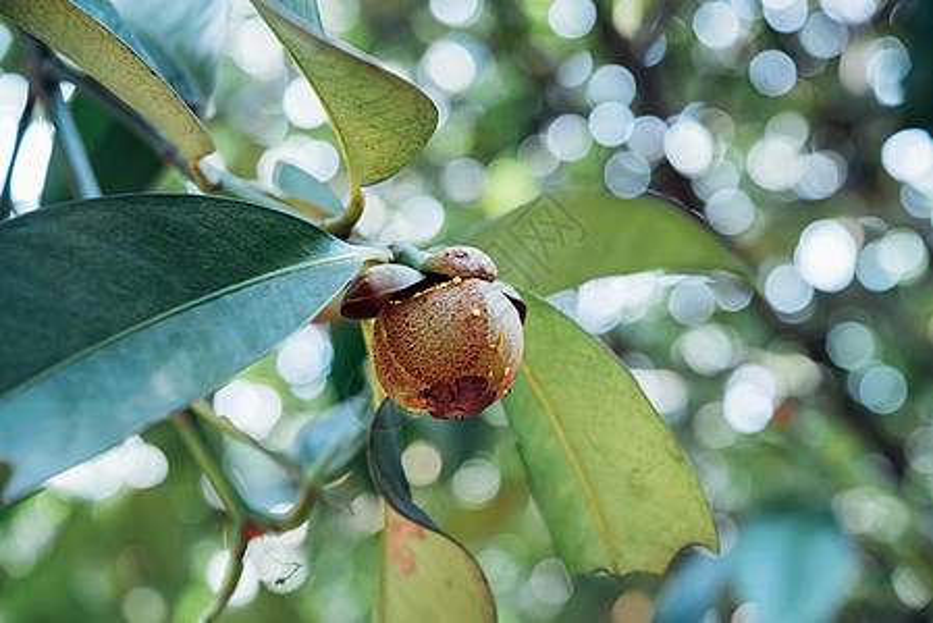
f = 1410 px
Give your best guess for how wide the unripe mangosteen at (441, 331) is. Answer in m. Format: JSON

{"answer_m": 0.047}

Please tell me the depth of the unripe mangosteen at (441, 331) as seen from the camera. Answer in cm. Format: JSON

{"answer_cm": 39.9}

